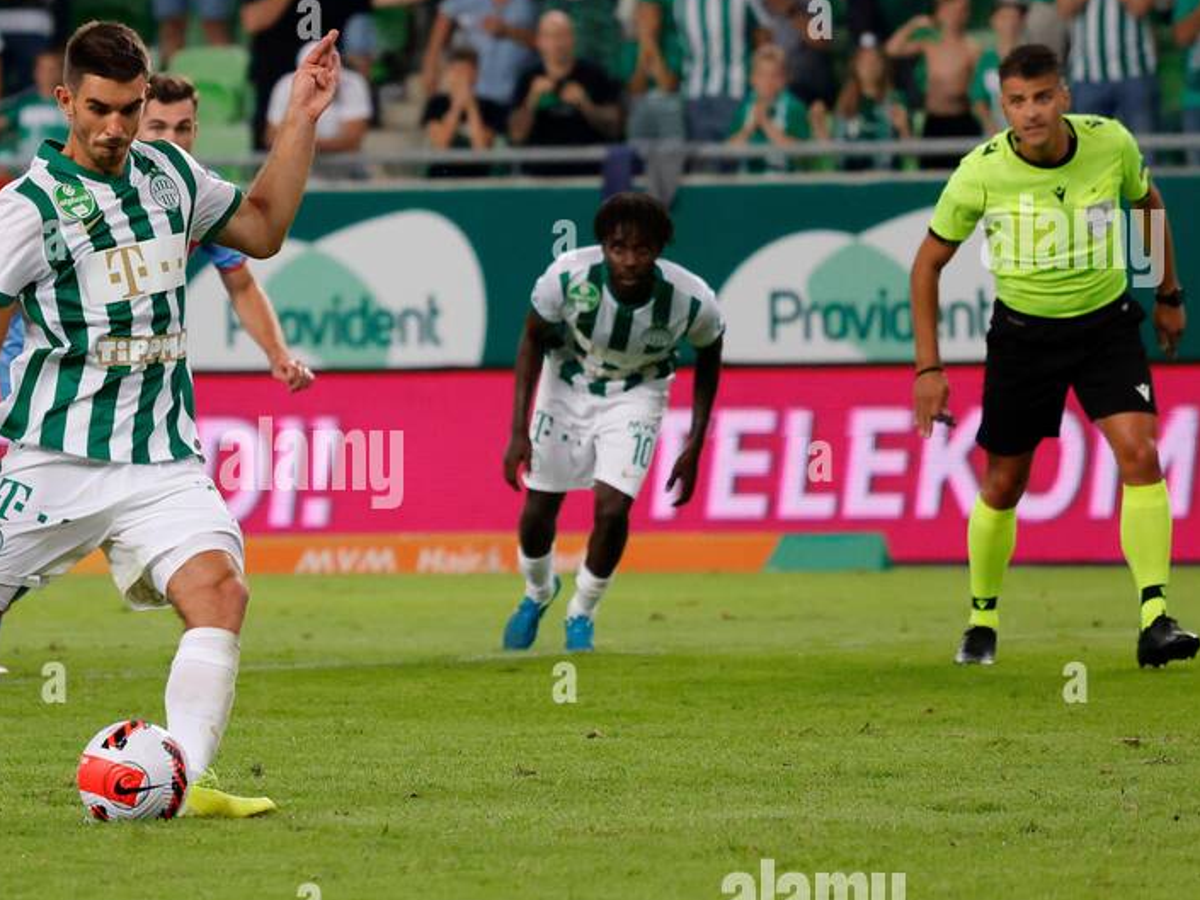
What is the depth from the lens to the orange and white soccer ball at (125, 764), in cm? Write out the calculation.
Edge pixels: (75, 774), (188, 775)
Actual size parallel to the image plane: about 31.8 cm
Size in pixels = sqrt((188 - 75)^2 + (775 - 774)^2) = 113 px
Focal length: about 3330 px
Depth = focal length * actual size / size in pixels = 3330 * 31.8 / 113 = 937.1 cm
